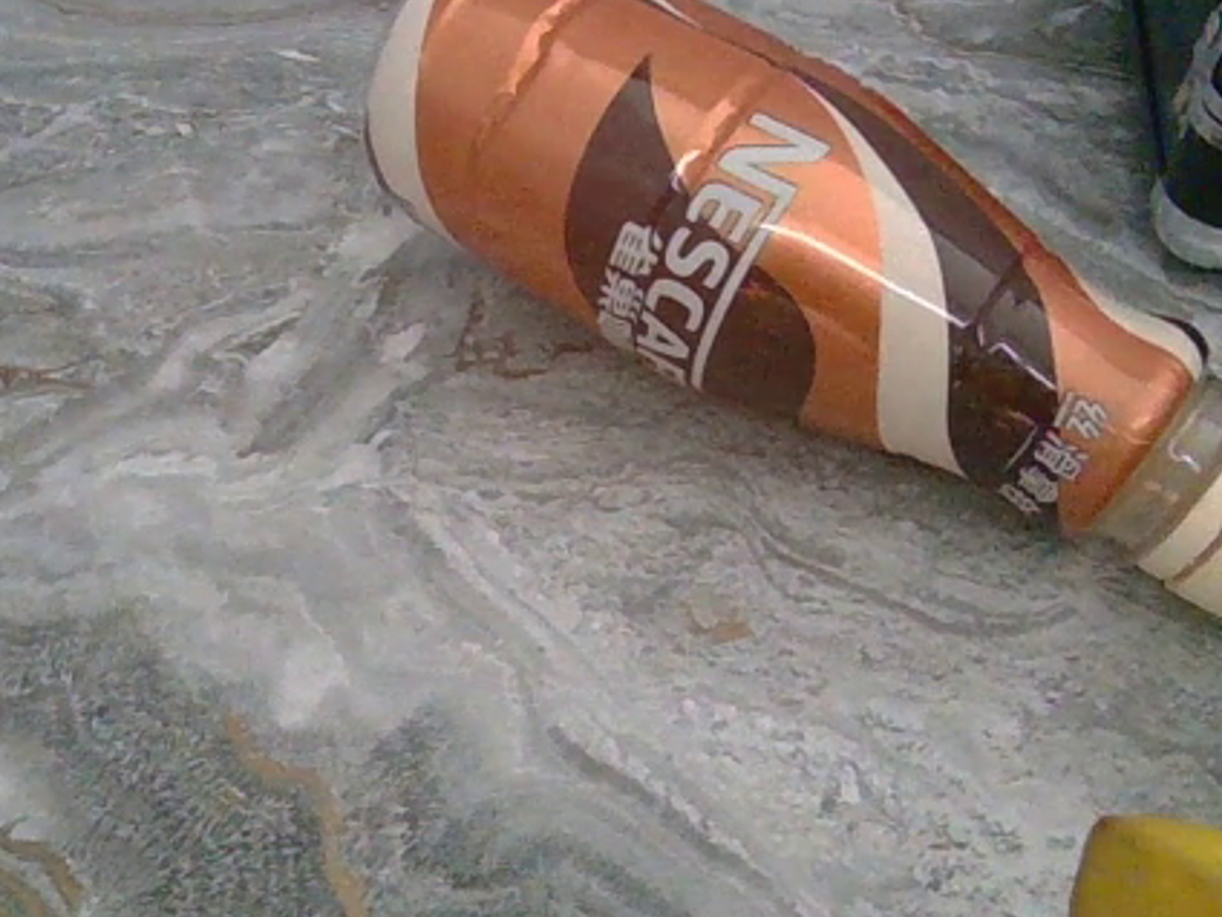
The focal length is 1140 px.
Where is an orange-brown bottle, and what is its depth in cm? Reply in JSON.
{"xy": [759, 260], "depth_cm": 16.9}
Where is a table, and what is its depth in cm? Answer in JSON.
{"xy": [125, 491], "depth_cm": 20.7}
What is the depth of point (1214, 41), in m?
0.195
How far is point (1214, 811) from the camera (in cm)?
15.5
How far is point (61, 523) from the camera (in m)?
0.203
